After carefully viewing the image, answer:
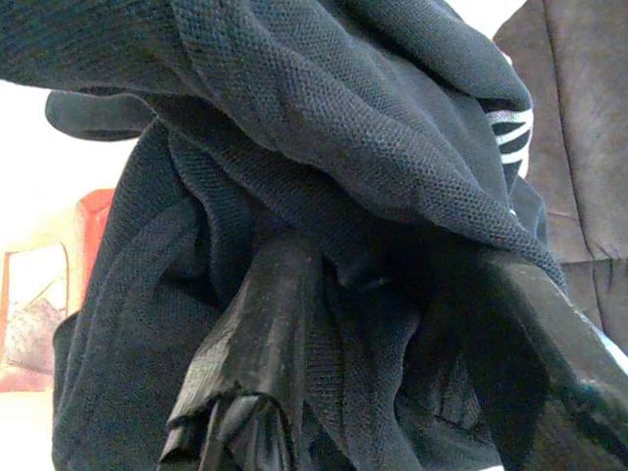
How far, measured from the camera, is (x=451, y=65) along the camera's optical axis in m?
0.11

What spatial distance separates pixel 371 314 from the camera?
0.320 feet

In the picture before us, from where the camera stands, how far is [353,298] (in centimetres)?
10.0

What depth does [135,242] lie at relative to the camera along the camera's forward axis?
9.3 cm

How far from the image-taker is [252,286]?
7.4 centimetres

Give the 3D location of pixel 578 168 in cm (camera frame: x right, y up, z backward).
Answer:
(57.2, 14.2, -85.2)

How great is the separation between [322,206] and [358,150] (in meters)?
0.03

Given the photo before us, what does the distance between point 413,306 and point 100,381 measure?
7.3 centimetres

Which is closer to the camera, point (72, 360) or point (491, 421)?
point (491, 421)

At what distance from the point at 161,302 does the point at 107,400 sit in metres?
0.02

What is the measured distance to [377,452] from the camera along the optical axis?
8.5cm

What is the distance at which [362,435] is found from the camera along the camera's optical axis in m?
0.09

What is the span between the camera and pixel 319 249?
96 millimetres

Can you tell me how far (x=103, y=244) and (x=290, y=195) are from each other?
0.05 metres

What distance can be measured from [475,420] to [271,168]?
7.3 centimetres

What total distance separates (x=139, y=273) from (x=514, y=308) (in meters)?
0.08

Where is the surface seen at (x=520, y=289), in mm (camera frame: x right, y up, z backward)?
(34, -9, -66)

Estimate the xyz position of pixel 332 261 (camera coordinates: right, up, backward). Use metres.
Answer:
(0.005, -0.007, -0.097)

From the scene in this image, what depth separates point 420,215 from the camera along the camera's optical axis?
0.258ft

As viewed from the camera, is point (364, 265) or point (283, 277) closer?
point (283, 277)

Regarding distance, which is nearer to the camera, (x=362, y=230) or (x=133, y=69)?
(x=133, y=69)
